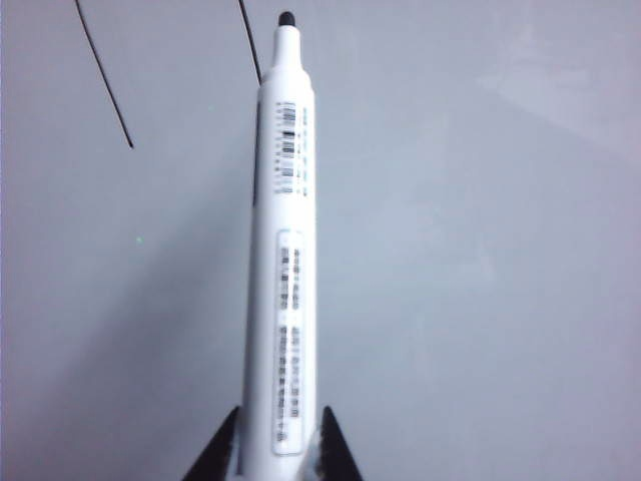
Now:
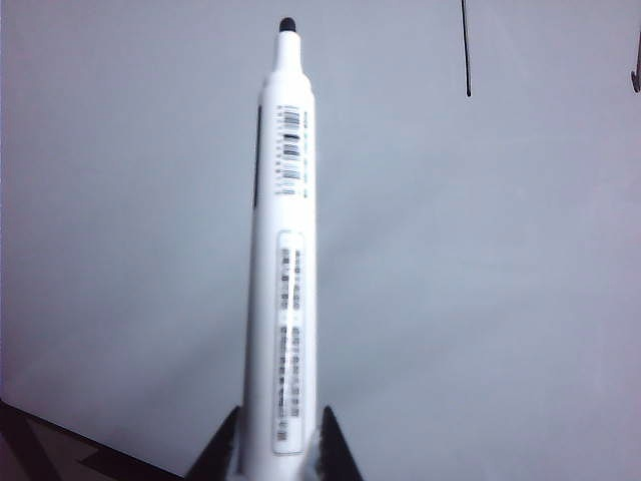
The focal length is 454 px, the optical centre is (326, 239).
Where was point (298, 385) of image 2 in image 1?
moved
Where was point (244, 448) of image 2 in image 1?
on the gripper
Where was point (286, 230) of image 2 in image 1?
moved
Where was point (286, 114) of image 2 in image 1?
moved
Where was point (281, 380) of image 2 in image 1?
moved
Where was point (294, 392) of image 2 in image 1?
moved
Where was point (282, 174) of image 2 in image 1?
moved
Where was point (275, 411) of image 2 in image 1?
moved
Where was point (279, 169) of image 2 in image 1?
moved
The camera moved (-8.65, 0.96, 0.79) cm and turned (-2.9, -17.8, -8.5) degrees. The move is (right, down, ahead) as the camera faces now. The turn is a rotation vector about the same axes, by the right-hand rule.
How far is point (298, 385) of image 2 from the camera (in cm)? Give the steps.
Same point in image 1: it moved, so can't triangulate
Depth ~ 8.9 cm
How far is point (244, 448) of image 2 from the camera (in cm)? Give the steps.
Same point in image 1: it moves with the camera, so can't triangulate
Depth ~ 8.3 cm
